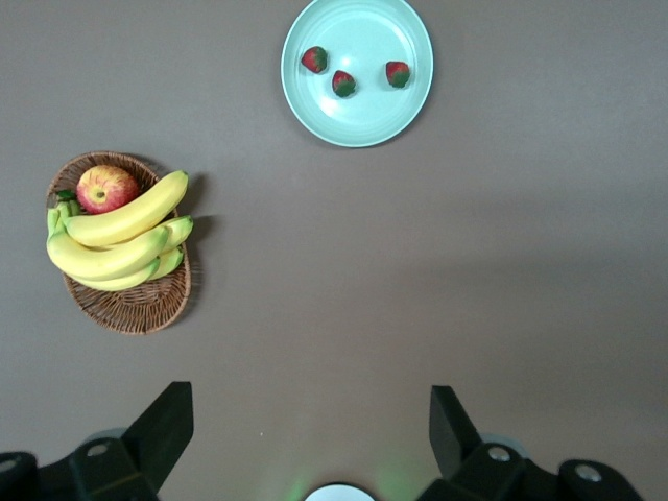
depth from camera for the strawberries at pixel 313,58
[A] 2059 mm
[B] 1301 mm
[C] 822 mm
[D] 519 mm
[D] 519 mm
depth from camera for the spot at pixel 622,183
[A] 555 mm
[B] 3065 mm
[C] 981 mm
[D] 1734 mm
[A] 555 mm
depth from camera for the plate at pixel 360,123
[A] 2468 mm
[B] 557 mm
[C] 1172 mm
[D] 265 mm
[B] 557 mm
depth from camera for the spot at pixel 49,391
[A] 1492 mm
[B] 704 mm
[B] 704 mm
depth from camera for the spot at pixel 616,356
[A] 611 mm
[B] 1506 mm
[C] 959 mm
[A] 611 mm
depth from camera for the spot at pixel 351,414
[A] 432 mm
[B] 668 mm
[B] 668 mm
